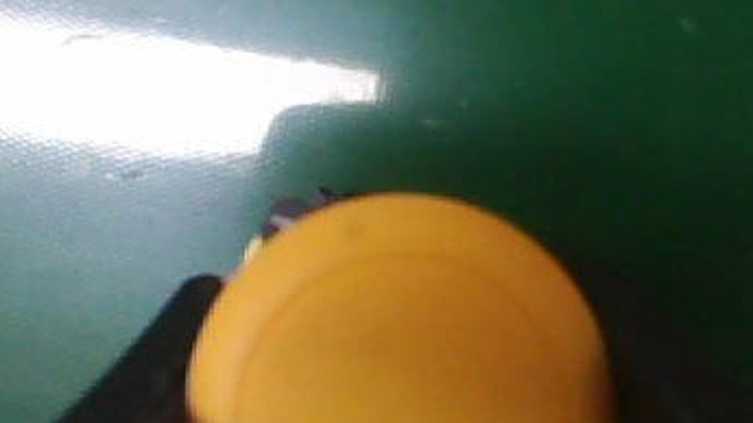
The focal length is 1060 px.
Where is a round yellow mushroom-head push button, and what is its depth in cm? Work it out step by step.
Position in the image: (400, 380)
Opposite edges: (188, 401), (610, 401)
Size in the image = 610 − 188 = 422 px
Physical size ≈ 3.5 cm
Depth = focal length × physical size ÷ size in the image = 1060 × 3.5 ÷ 422 = 8.8 cm
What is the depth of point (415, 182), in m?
0.17
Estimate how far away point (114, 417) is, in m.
0.09
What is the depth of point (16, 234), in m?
0.17
